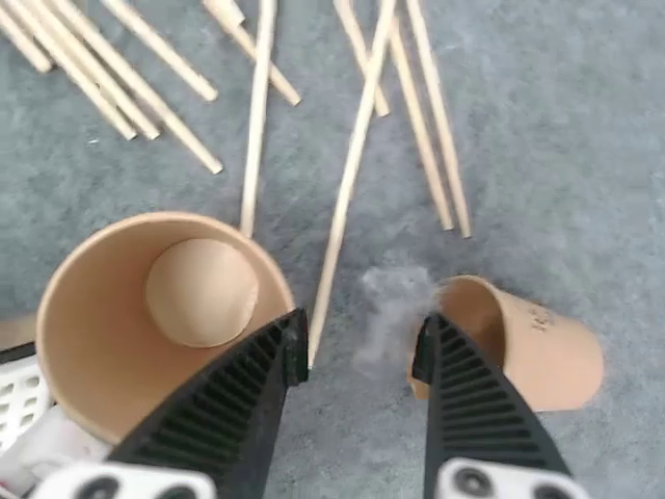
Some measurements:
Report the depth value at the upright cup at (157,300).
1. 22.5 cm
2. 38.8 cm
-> 1. 22.5 cm
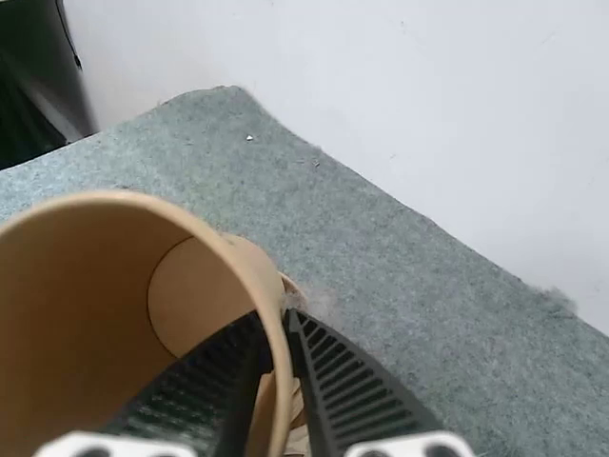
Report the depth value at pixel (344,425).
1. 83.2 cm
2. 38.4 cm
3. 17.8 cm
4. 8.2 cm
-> 4. 8.2 cm
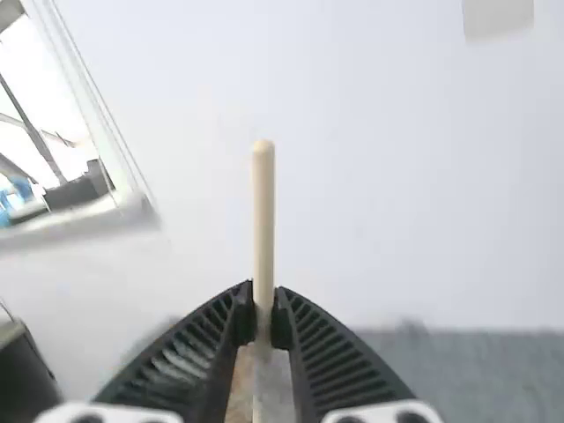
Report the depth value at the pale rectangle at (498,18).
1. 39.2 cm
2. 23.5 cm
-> 1. 39.2 cm
